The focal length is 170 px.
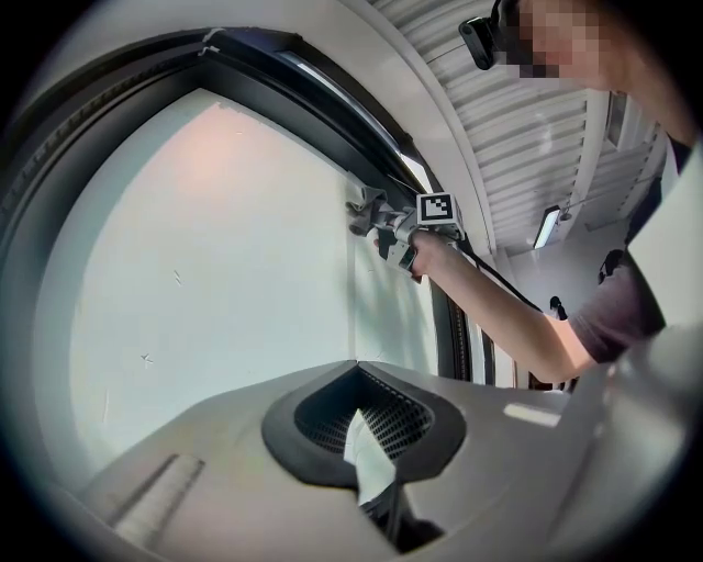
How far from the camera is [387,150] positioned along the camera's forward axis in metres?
0.325

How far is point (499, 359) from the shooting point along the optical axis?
1.675 m

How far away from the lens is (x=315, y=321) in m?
0.222

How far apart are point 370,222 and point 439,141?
1240mm

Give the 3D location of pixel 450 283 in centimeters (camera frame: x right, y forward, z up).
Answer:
(16.2, 24.9, -0.7)

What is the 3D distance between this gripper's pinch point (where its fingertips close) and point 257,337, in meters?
0.125

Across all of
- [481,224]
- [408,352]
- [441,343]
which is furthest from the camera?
[481,224]

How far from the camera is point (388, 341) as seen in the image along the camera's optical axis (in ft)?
1.060

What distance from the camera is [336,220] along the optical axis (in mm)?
302

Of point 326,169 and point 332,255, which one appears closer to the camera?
point 332,255

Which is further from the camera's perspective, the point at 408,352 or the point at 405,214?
the point at 408,352

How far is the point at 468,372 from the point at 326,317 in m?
0.499

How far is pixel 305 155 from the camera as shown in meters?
0.283

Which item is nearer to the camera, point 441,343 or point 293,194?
point 293,194

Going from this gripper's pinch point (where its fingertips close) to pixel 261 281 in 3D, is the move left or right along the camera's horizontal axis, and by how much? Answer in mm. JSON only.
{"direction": "left", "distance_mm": 115}

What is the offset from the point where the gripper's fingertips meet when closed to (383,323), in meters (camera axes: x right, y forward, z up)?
(0.057, 0.218, -0.036)

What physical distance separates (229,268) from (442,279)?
0.299 m

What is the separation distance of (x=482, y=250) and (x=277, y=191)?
3108 mm

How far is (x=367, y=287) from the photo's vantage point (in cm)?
31.7

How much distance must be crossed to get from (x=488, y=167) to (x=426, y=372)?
6.648 feet

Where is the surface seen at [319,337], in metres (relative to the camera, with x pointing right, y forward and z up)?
(-0.045, 0.219, -0.080)

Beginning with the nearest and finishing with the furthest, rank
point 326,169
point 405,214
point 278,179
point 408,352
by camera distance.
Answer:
point 278,179 → point 405,214 → point 326,169 → point 408,352

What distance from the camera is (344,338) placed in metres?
0.248

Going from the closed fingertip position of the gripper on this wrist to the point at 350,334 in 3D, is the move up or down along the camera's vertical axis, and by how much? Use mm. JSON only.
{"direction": "down", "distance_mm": 35}

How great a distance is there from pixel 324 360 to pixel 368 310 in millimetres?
126

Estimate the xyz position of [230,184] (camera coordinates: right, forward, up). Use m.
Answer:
(-0.160, 0.172, 0.125)

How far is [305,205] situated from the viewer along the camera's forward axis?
0.257 m
